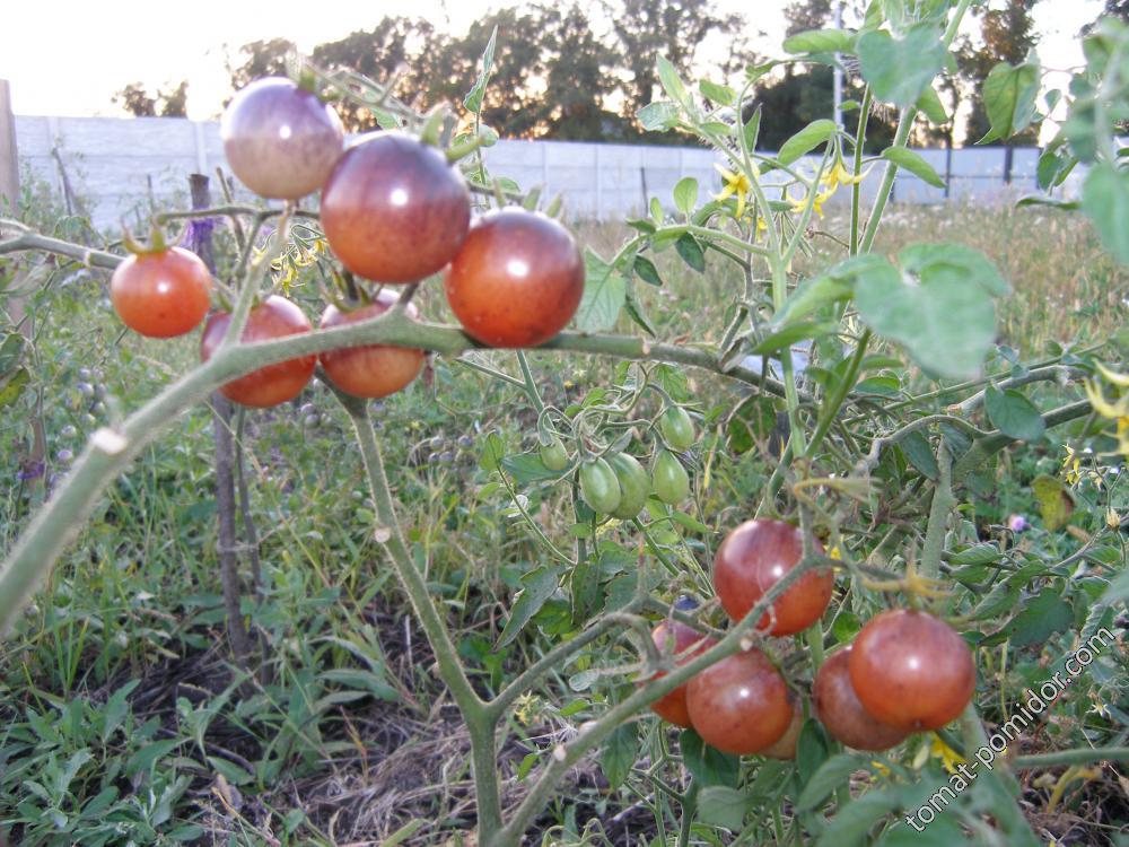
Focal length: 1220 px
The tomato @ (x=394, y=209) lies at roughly 29.8 cm from the camera.
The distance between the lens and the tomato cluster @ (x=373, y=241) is 30.3 cm.
